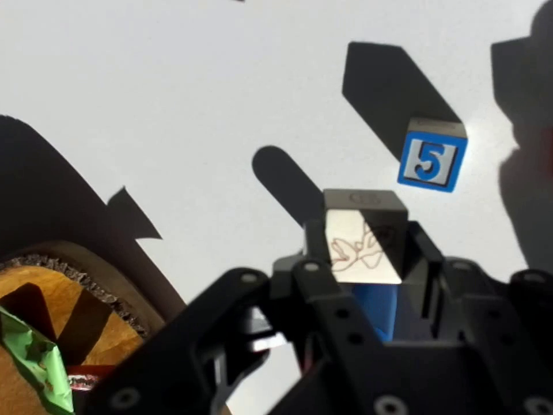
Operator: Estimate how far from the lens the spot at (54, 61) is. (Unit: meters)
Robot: It's about 0.297 m away.
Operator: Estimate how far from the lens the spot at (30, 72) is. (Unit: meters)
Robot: It's about 0.307 m away.
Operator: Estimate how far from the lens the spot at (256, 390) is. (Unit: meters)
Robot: It's about 0.379 m away.
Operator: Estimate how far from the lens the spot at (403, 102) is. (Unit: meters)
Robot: It's about 0.235 m away.
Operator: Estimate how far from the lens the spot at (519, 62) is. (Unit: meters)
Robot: It's about 0.209 m away.
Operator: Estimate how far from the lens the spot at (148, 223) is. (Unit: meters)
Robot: It's about 0.333 m away.
